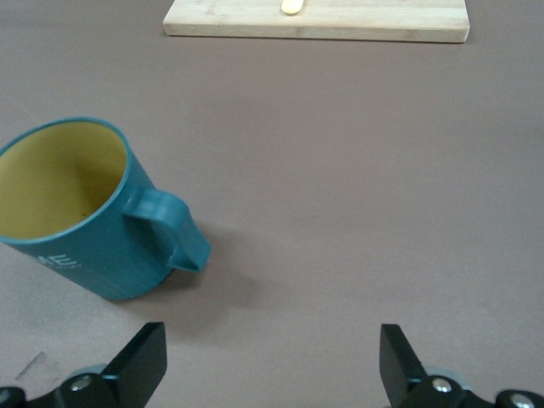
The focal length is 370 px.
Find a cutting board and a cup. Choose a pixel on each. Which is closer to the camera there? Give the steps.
Cutting board: pixel (402, 9), depth ≈ 38.8 cm
Cup: pixel (79, 207), depth ≈ 25.4 cm
Compare the depths: 25.4 < 38.8
Answer: cup
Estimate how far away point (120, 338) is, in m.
0.239
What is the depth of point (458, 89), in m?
0.343
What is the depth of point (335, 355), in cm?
22.4
